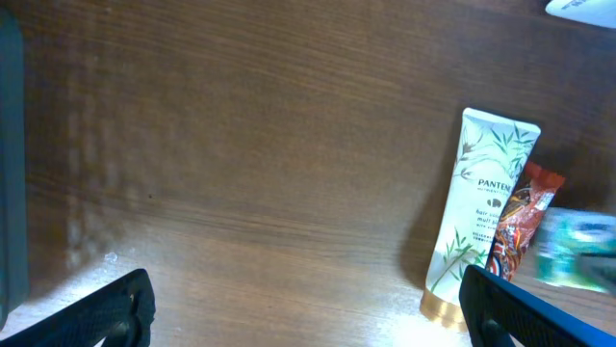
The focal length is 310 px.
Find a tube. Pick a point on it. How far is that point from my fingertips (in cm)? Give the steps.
Where the fingertips would meet: at (306, 285), depth ≈ 9.5 cm
Tube: at (497, 139), depth ≈ 29.7 cm
Forward = object depth − fingertip depth = 29.7 − 9.5 = 20.2 cm
Right of the fingertips ≈ 18.0 cm
Down from the fingertips ≈ -6.7 cm
Total distance = √(forward² + right² + down²) = √(20.2² + 18.0² + (-6.7)²) = 27.9 cm
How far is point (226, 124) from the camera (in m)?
0.313
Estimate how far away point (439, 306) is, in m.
0.309
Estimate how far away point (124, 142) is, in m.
0.316
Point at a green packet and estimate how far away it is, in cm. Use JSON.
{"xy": [574, 231], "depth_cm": 30.2}
